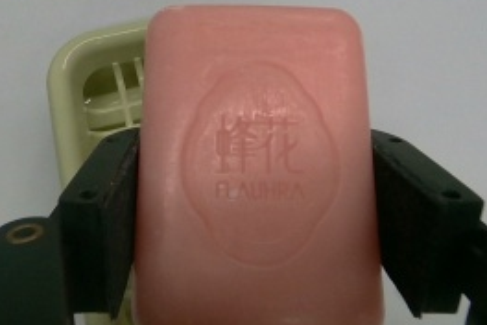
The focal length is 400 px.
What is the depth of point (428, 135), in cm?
17.7
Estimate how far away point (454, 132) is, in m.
0.178
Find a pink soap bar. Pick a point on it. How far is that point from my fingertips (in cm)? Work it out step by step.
Where the fingertips would meet: pixel (240, 161), depth ≈ 11.4 cm
Pink soap bar: pixel (259, 259), depth ≈ 7.9 cm
Forward = object depth - fingertip depth = 7.9 - 11.4 = -3.5 cm
Right of the fingertips ≈ 0.1 cm
Down from the fingertips ≈ 1.7 cm
Total distance = √(forward² + right² + down²) = √((-3.5)² + 0.1² + 1.7²) = 3.9 cm
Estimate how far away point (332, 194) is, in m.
0.081
